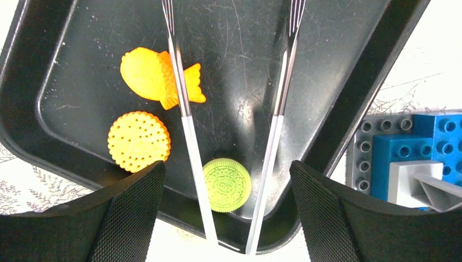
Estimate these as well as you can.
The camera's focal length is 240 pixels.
closer to gripper tips (the orange fish, the black tray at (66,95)) - The orange fish
the round orange cookie lateral side relative to the gripper - Left
forward reach from fingertips to the round orange cookie - 30 mm
